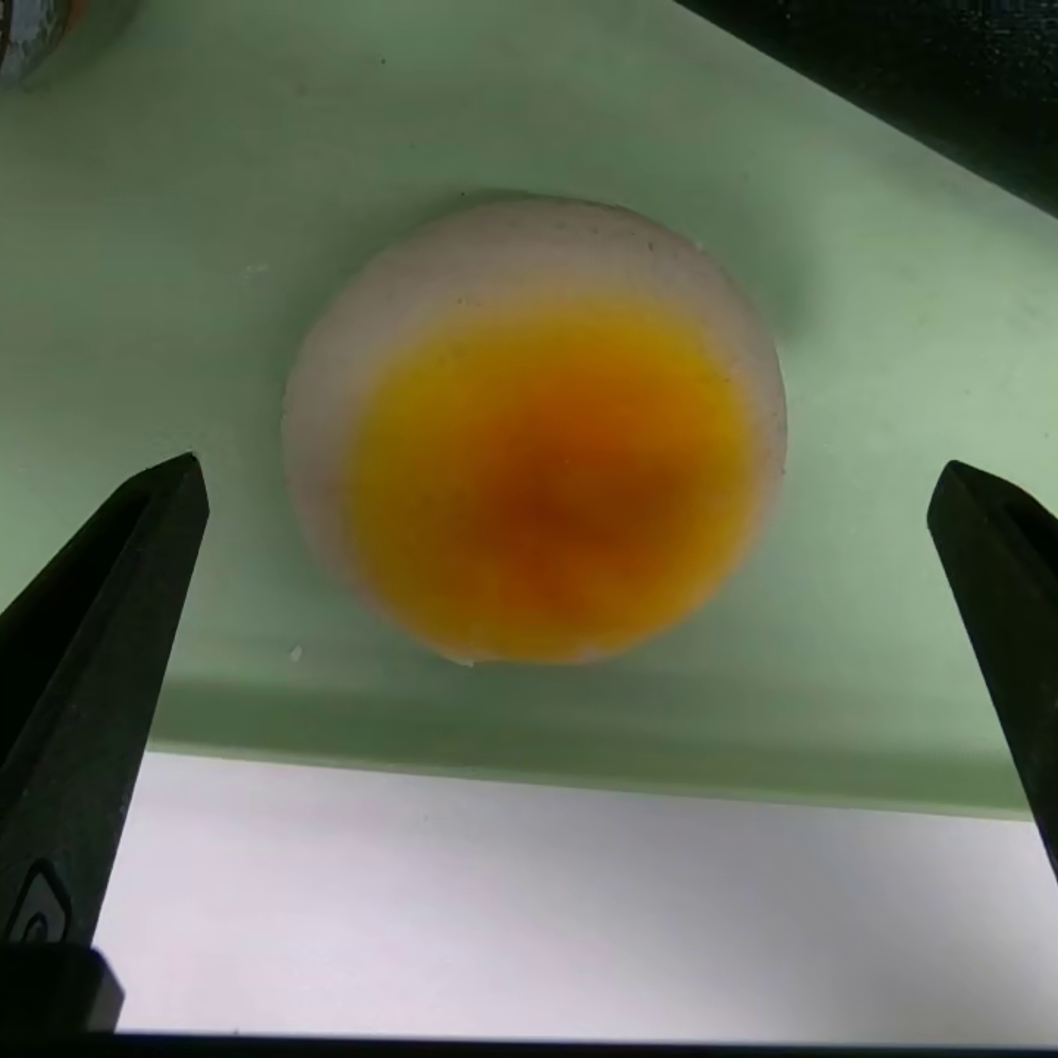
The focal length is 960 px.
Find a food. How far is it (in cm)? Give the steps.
Position in the image: (537, 416)
Opposite edges: (379, 609), (698, 250)
Apparent span = √((698 - 379)² + (609 - 250)²) = 480 px
Real span ≈ 6.6 cm
Distance from the camera = focal length · real span / apparent span = 960 · 6.6 / 480 = 13.2 cm
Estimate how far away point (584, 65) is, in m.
0.128
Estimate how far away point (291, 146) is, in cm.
13.1
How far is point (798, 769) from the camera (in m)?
0.187
